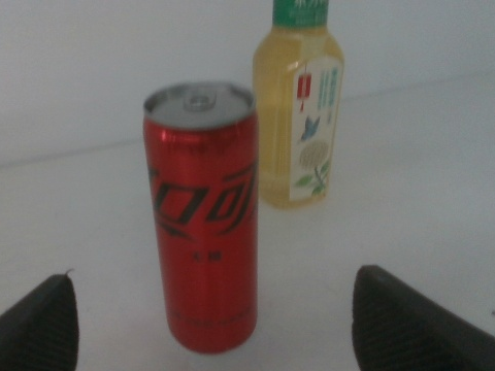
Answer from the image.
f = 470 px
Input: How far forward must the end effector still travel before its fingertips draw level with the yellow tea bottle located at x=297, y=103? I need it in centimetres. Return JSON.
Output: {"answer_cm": 24.7}
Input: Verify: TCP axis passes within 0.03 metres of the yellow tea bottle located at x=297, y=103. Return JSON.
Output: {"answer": false}
